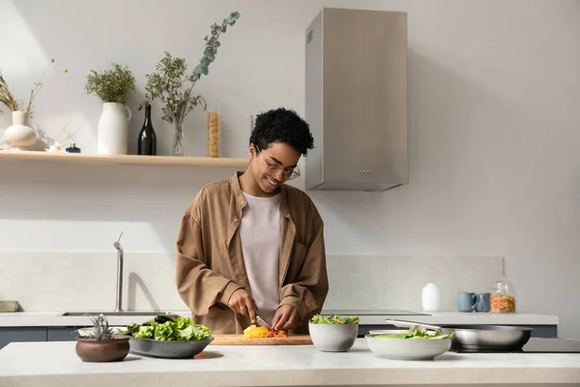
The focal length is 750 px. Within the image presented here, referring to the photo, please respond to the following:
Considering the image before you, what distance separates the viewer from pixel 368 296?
162 inches

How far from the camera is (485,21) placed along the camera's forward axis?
440cm

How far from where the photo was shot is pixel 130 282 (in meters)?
3.90

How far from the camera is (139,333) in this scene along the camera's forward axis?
73.5 inches

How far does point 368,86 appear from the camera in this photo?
3828mm

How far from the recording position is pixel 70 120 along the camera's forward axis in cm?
393

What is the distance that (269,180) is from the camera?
2.81 meters

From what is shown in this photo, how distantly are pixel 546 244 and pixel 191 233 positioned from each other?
7.85 ft

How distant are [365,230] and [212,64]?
1.24 m

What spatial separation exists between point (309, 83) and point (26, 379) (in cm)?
280

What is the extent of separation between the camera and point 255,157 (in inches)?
111

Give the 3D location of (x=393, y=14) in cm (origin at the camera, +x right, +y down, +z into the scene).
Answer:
(54, -92, 390)

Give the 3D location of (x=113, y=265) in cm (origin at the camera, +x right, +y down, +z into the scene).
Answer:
(-91, 37, 388)

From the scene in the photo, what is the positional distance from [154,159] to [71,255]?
67cm

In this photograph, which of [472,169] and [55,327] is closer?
[55,327]

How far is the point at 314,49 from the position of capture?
13.0 feet

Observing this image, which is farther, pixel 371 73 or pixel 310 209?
pixel 371 73

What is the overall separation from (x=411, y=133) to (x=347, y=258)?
31.4 inches

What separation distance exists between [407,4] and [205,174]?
4.98 ft

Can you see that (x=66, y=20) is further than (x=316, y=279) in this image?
Yes

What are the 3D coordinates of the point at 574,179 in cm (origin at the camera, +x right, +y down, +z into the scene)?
(167, -8, 441)
